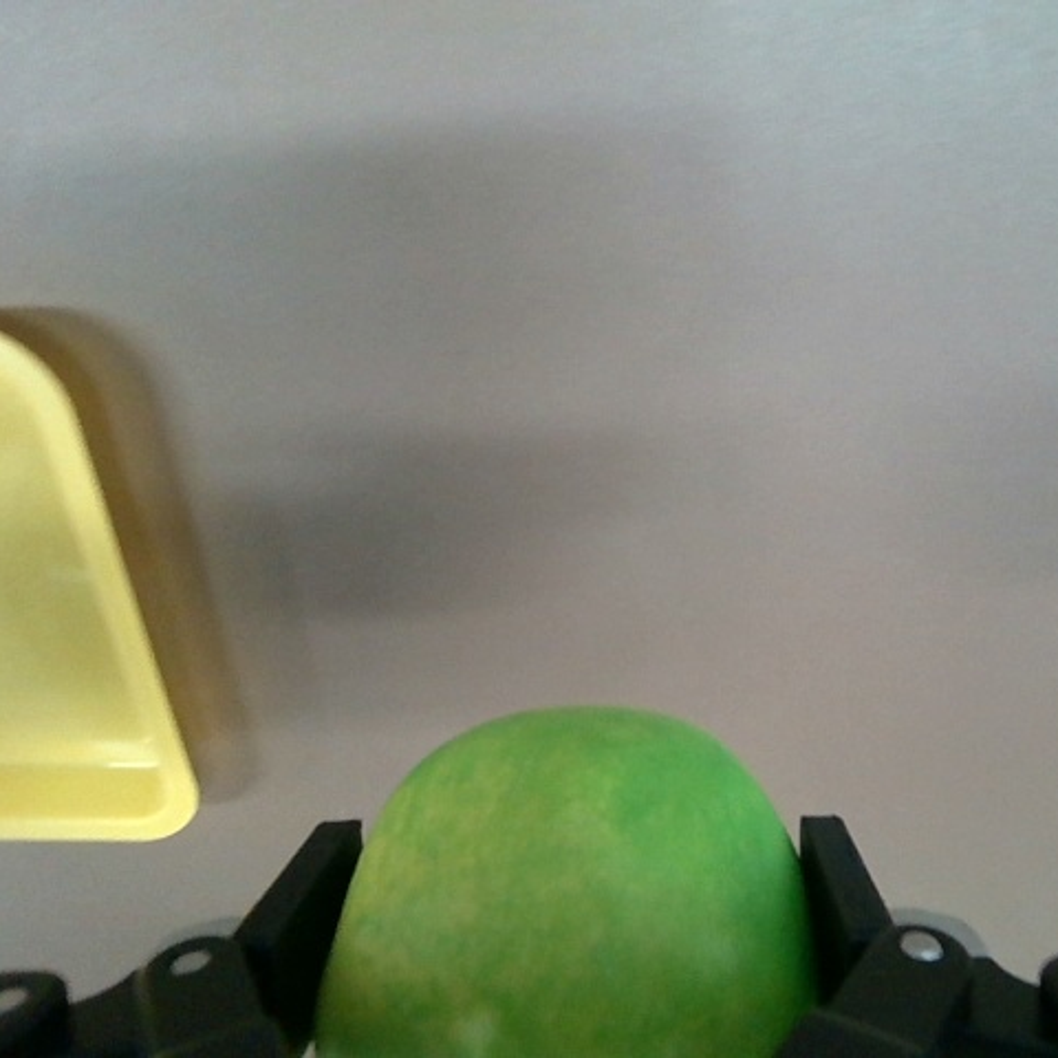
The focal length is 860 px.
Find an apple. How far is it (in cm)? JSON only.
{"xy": [576, 891], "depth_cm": 11.2}
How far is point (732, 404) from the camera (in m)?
0.346
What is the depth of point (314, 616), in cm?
39.8
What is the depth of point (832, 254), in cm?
31.8
